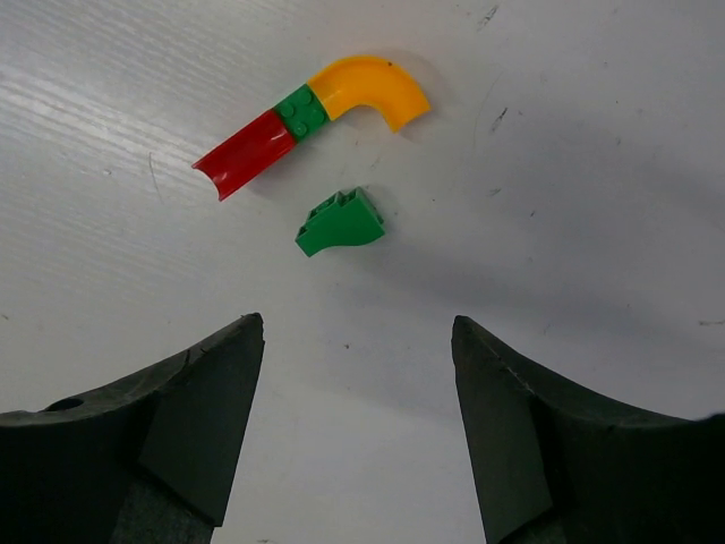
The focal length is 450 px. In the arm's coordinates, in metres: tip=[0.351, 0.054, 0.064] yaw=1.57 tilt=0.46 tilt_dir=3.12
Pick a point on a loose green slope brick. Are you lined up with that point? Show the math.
Loose green slope brick: at (340, 221)
Spot straight below the gripper: (359, 262)
Offset right in the picture ≈ -0.006 m
Offset up in the picture ≈ 0.024 m
Picture right, in the arm's axes = (cos(yaw), sin(yaw)) = (cos(1.57), sin(1.57)) = (0.001, 1.000)
Picture up, in the arm's axes = (-sin(yaw), cos(yaw)) = (-1.000, 0.001)
Move = offset right × picture right + offset up × picture up = -0.006 × (0.001, 1.000) + 0.024 × (-1.000, 0.001) = (-0.024, -0.006) m
New position = tip + move = (0.351, 0.054) + (-0.024, -0.006) = (0.327, 0.048) m
Length of the move = √((-0.024)² + (-0.006)²) = 0.025 m
Lined up (within 0.02 m)? 0.025 ≥ 0.02, so no
